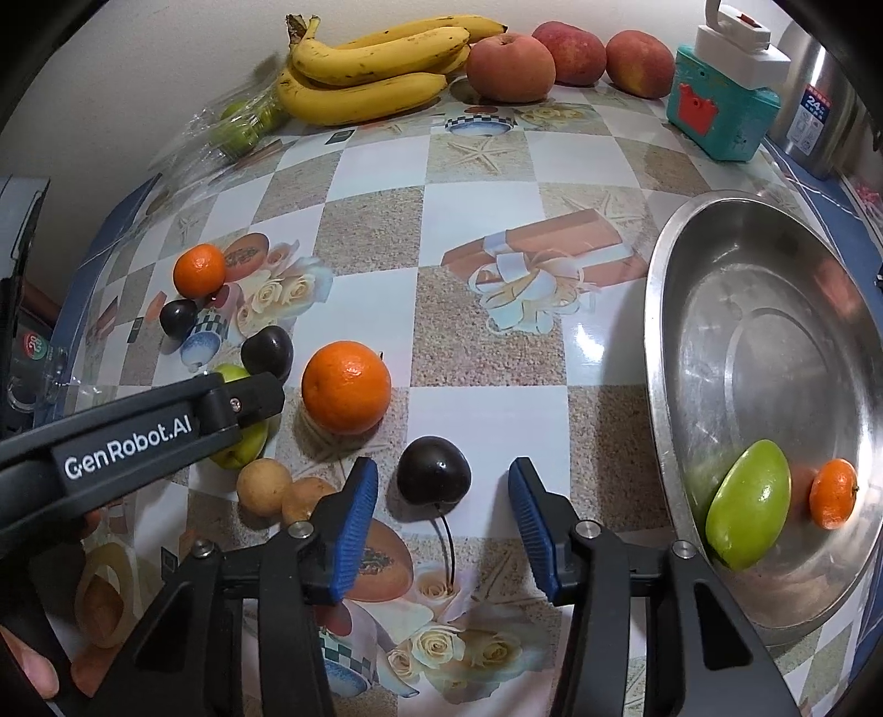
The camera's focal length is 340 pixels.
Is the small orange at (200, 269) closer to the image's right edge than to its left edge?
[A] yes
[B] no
[B]

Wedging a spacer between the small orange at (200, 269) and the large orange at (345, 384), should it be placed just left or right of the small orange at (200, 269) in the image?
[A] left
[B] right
[B]

